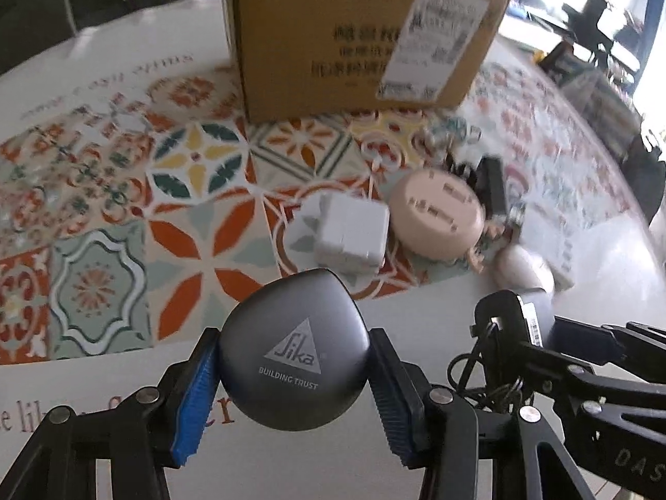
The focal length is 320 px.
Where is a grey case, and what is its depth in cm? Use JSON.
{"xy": [294, 359], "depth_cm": 8.3}
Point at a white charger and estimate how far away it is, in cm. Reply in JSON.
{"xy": [349, 234], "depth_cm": 18.5}
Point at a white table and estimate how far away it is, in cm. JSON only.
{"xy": [297, 497], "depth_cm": 14.5}
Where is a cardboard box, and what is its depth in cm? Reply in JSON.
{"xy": [359, 42], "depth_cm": 19.8}
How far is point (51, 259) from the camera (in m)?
0.201
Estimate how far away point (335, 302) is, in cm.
9.3
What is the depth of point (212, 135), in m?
0.253
